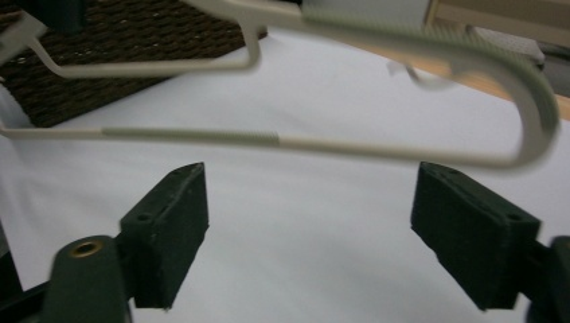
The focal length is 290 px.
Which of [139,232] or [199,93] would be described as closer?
[139,232]

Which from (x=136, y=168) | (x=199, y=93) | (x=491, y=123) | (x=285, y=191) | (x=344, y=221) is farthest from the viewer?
(x=199, y=93)

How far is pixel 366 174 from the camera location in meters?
0.286

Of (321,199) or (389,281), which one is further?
(321,199)

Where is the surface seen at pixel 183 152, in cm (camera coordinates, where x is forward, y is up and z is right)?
(31.9, 0.9, -11.0)

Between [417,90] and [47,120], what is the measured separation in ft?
1.524

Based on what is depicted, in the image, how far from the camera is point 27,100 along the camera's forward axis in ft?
1.074

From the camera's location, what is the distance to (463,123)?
0.334 meters

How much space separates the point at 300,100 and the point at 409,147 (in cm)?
15.0

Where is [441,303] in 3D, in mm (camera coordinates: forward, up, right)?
(200, -98, 108)

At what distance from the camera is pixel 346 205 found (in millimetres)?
261

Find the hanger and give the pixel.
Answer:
(335, 144)

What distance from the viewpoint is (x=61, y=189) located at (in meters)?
0.288

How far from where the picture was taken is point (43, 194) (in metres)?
0.284

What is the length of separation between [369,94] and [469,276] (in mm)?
335

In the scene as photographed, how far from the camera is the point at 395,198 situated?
10.40 inches

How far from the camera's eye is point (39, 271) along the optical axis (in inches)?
8.96
